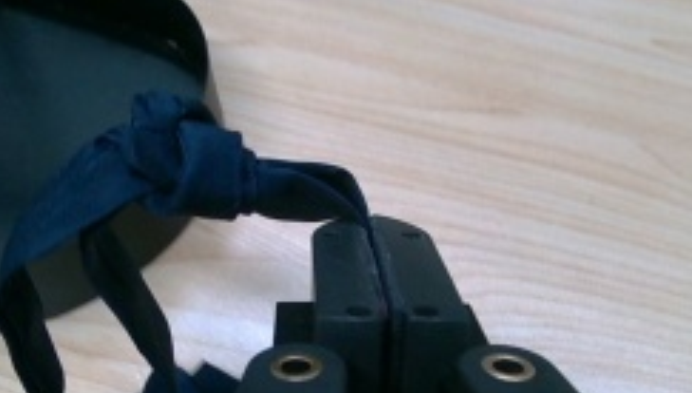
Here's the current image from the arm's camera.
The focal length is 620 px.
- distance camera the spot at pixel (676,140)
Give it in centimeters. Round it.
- ~23 cm
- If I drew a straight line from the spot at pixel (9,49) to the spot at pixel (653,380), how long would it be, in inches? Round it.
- ~11 in
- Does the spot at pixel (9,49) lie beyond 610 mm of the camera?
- No
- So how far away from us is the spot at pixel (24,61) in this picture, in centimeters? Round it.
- ~26 cm
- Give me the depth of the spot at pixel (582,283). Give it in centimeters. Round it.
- ~19 cm
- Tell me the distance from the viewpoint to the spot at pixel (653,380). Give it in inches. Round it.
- ~7 in
